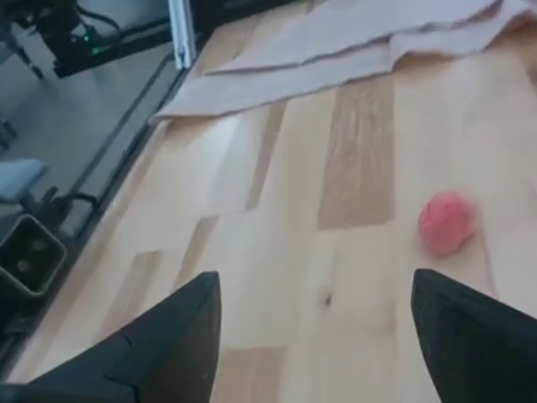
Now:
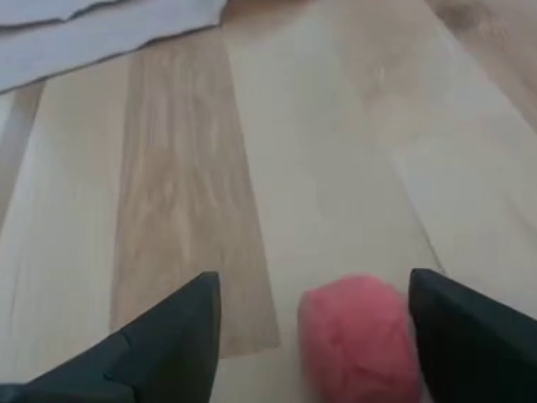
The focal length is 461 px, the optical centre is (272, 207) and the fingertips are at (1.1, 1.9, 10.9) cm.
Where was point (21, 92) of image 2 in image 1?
[274, 105]
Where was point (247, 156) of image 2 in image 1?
[394, 146]
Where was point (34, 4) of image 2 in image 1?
[282, 53]
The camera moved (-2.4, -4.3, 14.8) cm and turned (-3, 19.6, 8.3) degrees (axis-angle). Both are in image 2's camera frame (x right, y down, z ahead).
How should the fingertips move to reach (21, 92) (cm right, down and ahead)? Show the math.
Same point in image 1: (274, 105)
Lens distortion: small
Without the rotation = (274, 105) rotated by (3, -19.6, -8.3) degrees = (91, 84)
Parallax in x = 91 - 21 = 70 px
Pixels from centre = 91 - 272 = -181 px
Depth = (focal length * move right - pixels from centre * move ahead) / parallax = (461 * (-2.4) - (-181) * 14.8) / 70 = (-1106.4 - (-2678.8)) / 70 = 1572.4 / 70 = 22.5 cm
Right of the camera = (x - centre x) * depth / focal length = (21 - 272) * 22.5 / 461 = -12.3 cm
Down from the camera = (y - centre y) * depth / focal length = (92 - 207) * 22.5 / 461 = -5.6 cm
From the fingertips = (right, down, depth) - fingertips = (-12.3, -5.6, 22.5) - (1.1, 1.9, 10.9) = (-13.4, -7.5, 11.6) cm
Between the fingers? no
